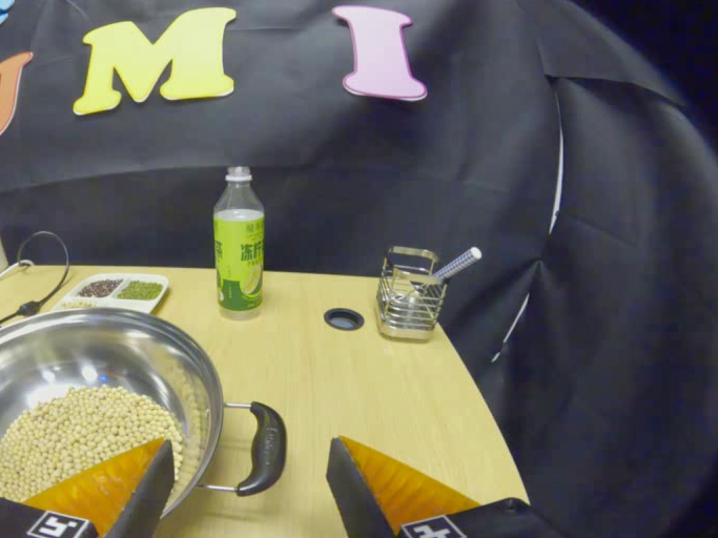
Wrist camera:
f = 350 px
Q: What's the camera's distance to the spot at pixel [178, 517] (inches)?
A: 5.8 in.
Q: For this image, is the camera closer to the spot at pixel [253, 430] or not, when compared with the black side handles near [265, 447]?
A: Nope.
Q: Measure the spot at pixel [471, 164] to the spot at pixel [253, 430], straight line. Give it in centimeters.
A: roughly 70.2 cm
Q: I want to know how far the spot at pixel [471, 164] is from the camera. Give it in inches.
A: Close to 27.3 in.
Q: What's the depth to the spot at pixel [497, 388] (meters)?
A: I'd estimate 0.899 m.
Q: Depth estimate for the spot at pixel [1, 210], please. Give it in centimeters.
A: 45.4 cm from the camera.
